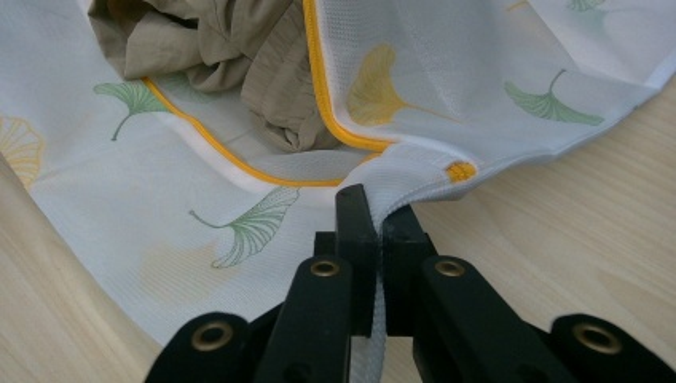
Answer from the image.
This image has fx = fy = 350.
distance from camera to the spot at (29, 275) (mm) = 219
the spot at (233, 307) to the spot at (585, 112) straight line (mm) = 266
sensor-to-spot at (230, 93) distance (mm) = 260
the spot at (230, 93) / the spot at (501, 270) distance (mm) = 221
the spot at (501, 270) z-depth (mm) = 201
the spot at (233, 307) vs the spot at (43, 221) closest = spot at (233, 307)
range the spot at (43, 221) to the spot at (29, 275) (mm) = 36
